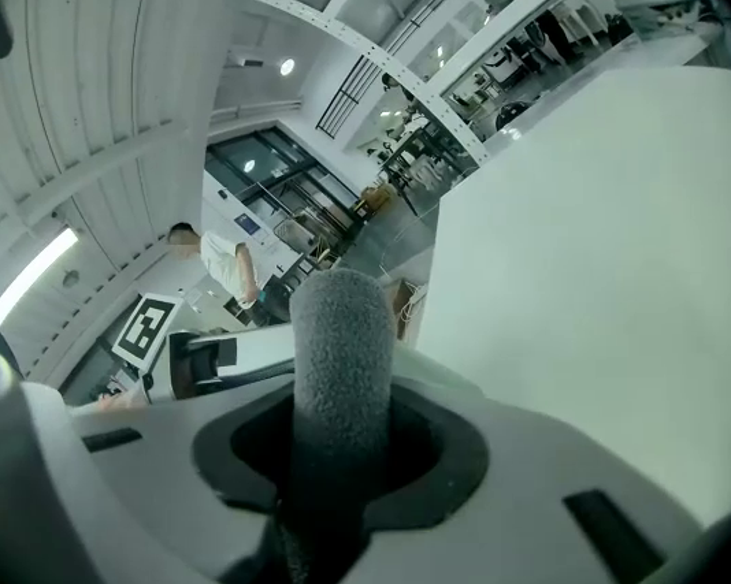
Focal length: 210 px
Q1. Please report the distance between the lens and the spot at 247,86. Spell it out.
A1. three hundred twelve centimetres

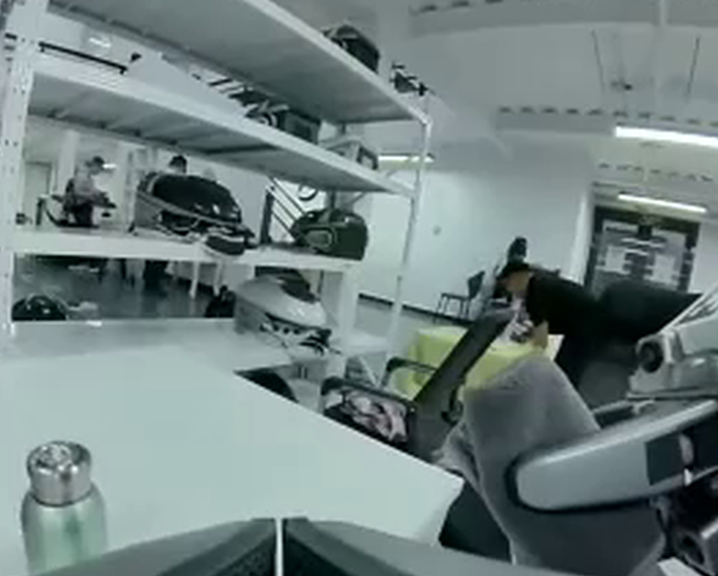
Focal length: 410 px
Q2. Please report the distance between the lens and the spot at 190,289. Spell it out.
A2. four hundred sixty-three centimetres

